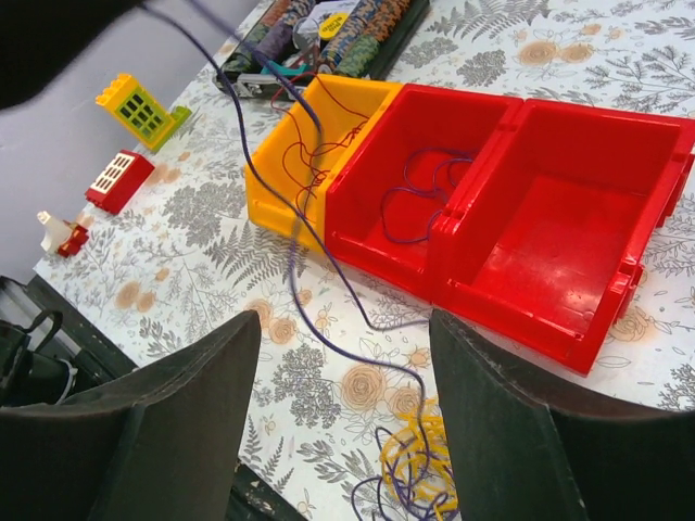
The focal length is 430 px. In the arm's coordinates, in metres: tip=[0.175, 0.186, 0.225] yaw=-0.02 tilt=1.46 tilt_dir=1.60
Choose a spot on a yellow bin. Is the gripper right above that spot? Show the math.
Yellow bin: at (365, 97)
Spot straight below the gripper: (461, 436)
Gap right in the picture ~ -0.041 m
Gap up in the picture ~ 0.326 m
Picture right, in the arm's axes = (cos(yaw), sin(yaw)) = (cos(-0.02), sin(-0.02)) = (1.000, -0.020)
Picture up, in the arm's axes = (-sin(yaw), cos(yaw)) = (0.020, 1.000)
Move = gap right * picture right + gap up * picture up = -0.041 * (1.000, -0.020) + 0.326 * (0.020, 1.000) = (-0.034, 0.327) m
Target = tip + move = (0.175, 0.186) + (-0.034, 0.327) = (0.141, 0.513) m
Length of the move = sqrt((-0.034)**2 + 0.327**2) = 0.329 m
Lined up (within 0.02 m)? 0.329 >= 0.02, so no
